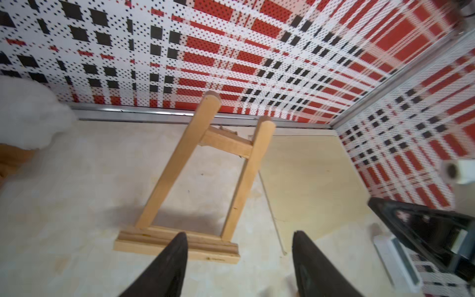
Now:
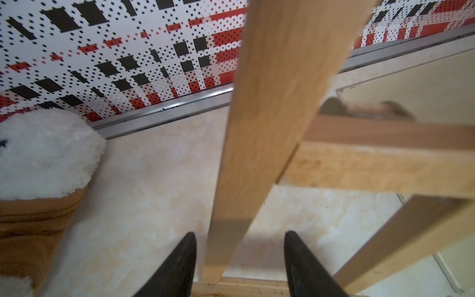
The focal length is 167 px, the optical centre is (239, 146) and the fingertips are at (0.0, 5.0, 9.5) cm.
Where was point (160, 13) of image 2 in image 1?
[150, 56]
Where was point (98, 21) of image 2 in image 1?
[105, 44]
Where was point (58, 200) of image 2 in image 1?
[20, 150]
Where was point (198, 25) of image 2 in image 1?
[171, 70]
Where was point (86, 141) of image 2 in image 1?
[65, 114]
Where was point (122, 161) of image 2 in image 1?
[74, 139]
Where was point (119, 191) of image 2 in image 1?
[65, 161]
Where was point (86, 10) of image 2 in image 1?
[102, 36]
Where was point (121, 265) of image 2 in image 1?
[54, 221]
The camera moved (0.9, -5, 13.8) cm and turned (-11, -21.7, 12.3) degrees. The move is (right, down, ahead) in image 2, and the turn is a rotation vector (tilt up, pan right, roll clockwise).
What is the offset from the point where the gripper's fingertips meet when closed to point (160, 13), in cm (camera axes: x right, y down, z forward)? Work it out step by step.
Match in image 1: (150, 56)
Lens distortion: small
Without the rotation = (150, 56) rotated by (11, 21.7, -12.3) degrees = (196, 41)
Shift in x = 196 − 160 = 36 px
Pixels from centre = 196 − 239 = -43 px
Depth = (focal length × move right − pixels from centre × move ahead) / shift = (167 × 0.9 − (-43) × 13.8) / 36 = (150.3 − (-593.4)) / 36 = 743.7 / 36 = 20.7 cm
Right of the camera ≈ -9.8 cm
Down from the camera ≈ -15.5 cm
From the fingertips = (right, down, depth) − fingertips = (-9.8, -15.5, 20.7) − (0.0, 5.0, 9.5) = (-9.8, -20.5, 11.2) cm
Would closing now pinch that exact spot? no
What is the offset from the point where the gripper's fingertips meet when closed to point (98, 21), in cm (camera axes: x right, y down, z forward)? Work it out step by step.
Match in image 1: (105, 44)
Lens distortion: small
Without the rotation = (105, 44) rotated by (11, 21.7, -12.3) degrees = (161, 47)
Shift in x = 161 − 98 = 63 px
Pixels from centre = 161 − 239 = -78 px
Depth = (focal length × move right − pixels from centre × move ahead) / shift = (167 × 0.9 − (-78) × 13.8) / 63 = (150.3 − (-1076.4)) / 63 = 1226.7 / 63 = 19.5 cm
Right of the camera ≈ -16.6 cm
Down from the camera ≈ -13.8 cm
From the fingertips = (right, down, depth) − fingertips = (-16.6, -13.8, 19.5) − (0.0, 5.0, 9.5) = (-16.6, -18.8, 10.0) cm
Would closing now pinch that exact spot? no
